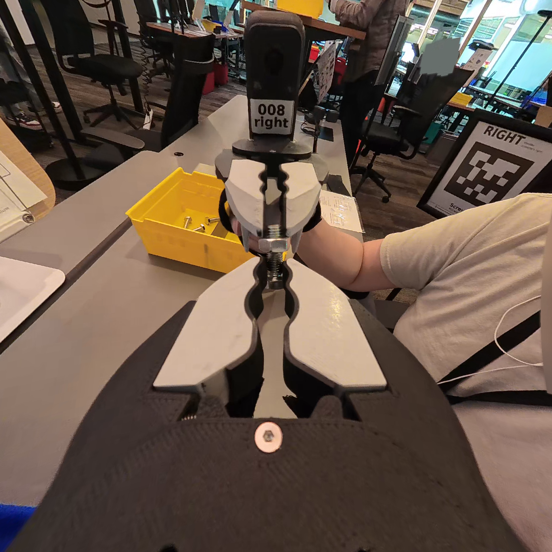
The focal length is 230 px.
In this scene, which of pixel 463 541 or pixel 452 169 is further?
pixel 452 169

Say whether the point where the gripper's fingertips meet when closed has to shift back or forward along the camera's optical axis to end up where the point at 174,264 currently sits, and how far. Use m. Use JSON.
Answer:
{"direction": "forward", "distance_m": 0.338}

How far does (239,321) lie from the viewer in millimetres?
84

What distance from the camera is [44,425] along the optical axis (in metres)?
0.280

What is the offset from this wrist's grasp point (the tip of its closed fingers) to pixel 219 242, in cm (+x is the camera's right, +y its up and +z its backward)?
(-10.2, 5.1, -27.3)

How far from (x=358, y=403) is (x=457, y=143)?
94.0 centimetres

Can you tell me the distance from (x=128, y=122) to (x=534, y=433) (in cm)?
341.6

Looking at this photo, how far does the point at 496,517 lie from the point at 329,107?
491.2 centimetres

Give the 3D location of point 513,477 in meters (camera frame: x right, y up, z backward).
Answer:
(0.234, -0.198, -0.228)

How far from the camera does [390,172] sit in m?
3.028

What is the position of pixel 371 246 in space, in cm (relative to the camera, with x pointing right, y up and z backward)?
(18.1, 5.6, -43.8)

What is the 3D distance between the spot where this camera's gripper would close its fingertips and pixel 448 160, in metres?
0.887

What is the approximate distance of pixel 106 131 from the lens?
39.41 inches

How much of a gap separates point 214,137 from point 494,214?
1.091m

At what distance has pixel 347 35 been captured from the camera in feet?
4.480

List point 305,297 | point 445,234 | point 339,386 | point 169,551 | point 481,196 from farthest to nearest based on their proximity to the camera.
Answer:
point 481,196, point 445,234, point 305,297, point 339,386, point 169,551

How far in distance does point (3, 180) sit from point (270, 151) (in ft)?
1.155

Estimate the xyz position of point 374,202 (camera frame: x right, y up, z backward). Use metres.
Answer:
(1.025, 0.765, -2.403)

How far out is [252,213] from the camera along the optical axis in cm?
13.5

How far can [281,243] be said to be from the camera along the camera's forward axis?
13.0 cm

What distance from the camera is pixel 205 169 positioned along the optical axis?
2.552 feet

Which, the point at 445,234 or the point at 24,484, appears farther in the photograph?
the point at 445,234

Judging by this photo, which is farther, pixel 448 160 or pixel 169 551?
pixel 448 160

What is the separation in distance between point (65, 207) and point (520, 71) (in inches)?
282.85

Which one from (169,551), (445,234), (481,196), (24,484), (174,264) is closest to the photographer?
(169,551)

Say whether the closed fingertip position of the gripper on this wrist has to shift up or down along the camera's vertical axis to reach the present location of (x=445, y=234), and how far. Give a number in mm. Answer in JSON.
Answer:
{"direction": "up", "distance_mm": 52}

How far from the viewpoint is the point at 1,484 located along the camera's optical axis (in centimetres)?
24.2
